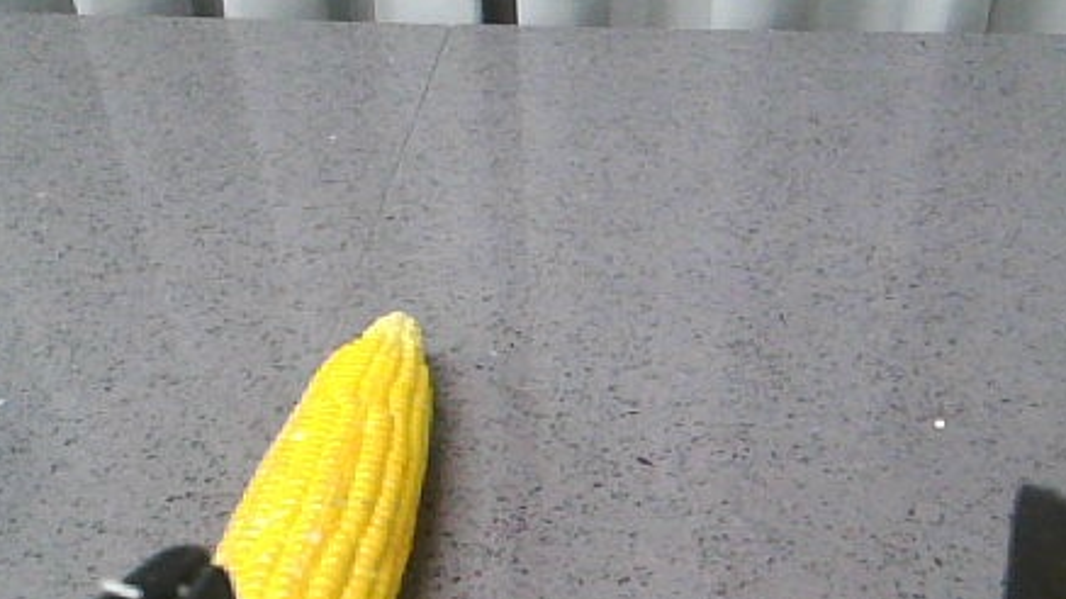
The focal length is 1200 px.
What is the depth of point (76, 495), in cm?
39.7
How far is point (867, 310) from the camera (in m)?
0.480
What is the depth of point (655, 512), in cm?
39.3
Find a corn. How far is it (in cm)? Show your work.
Position in the image: (312, 549)
Edges: (225, 537), (399, 581)
Size in pixels = sqrt((399 - 225)^2 + (581 - 537)^2) = 179 px
Real size: about 4.8 cm
Depth = focal length * real size / size in pixels = 1200 * 4.8 / 179 = 32.2 cm
